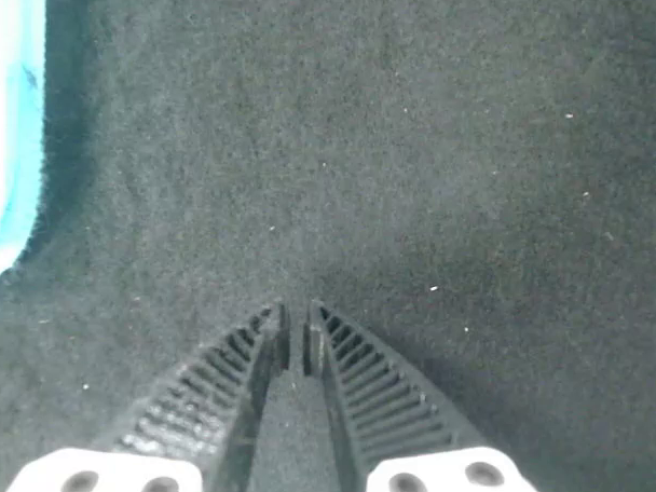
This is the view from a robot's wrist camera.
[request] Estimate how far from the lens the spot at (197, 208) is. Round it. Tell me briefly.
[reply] 15 cm from the camera.
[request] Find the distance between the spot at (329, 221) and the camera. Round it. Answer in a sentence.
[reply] It's about 14 cm away.
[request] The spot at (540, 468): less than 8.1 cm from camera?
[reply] No.
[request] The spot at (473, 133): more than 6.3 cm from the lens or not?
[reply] Yes.
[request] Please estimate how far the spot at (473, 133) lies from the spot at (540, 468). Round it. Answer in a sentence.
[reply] They're about 9 cm apart.
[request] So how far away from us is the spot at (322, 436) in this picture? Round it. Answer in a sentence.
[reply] The spot at (322, 436) sits about 14 cm away.
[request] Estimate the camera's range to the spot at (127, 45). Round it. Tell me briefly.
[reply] 15 cm from the camera.
